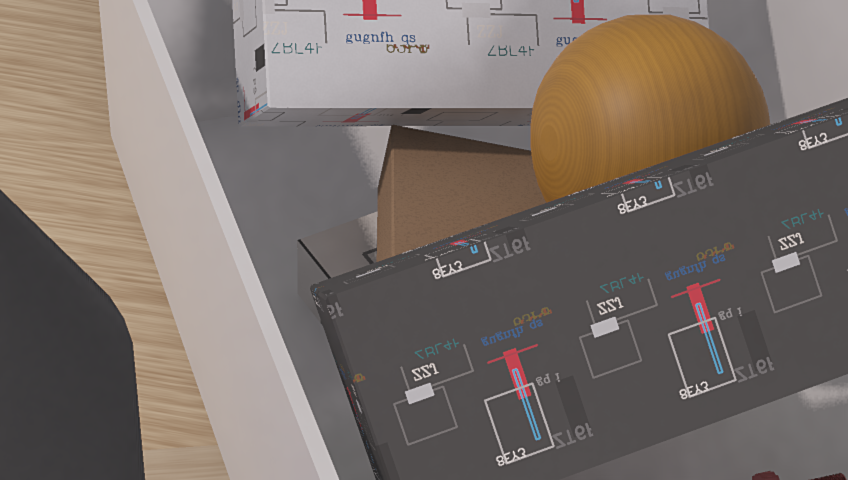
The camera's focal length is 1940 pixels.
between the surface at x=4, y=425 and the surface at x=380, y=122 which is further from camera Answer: surface at x=380, y=122
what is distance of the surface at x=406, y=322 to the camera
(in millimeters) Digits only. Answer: 527
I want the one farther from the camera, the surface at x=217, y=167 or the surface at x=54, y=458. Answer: surface at x=217, y=167
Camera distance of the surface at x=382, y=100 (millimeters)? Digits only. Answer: 689
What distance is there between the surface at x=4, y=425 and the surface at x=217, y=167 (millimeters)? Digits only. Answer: 445
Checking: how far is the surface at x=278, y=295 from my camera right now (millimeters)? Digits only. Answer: 738
